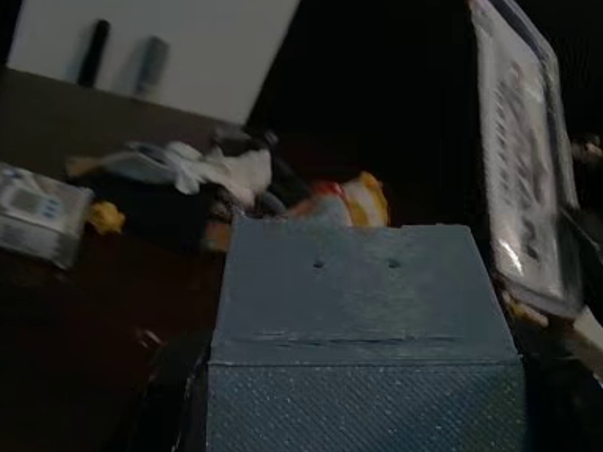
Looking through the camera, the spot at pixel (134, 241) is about 47.1 cm away.
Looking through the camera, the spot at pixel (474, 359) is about 8.9 cm away.
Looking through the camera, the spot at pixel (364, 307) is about 10.0 cm away.
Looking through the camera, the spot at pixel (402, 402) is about 8.7 cm away.
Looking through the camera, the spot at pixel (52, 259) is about 39.4 cm away.
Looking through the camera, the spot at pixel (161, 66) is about 91.2 cm away.
